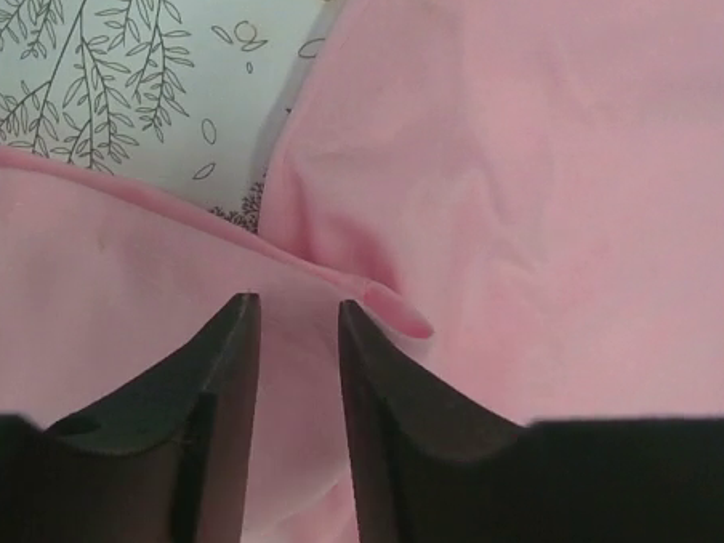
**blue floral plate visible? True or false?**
false

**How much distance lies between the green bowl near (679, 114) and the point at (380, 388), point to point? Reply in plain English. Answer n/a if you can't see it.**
n/a

**Point to a pink t-shirt, then give the depth in centimeters. Answer n/a if you can't see it.**
(569, 133), 19.2 cm

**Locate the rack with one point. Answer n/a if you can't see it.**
n/a

